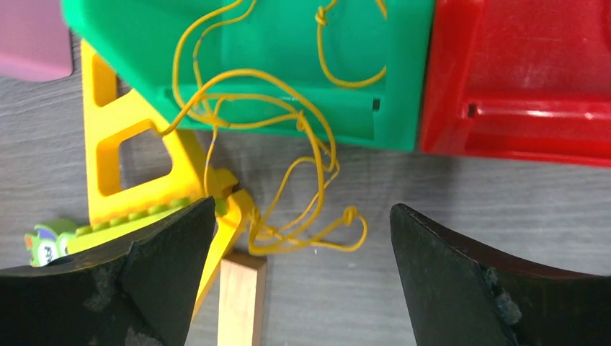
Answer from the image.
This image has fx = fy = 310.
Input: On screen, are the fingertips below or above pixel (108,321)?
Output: above
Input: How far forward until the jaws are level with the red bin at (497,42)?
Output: 43 millimetres
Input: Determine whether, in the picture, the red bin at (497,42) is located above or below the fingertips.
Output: above
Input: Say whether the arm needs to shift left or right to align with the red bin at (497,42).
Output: right
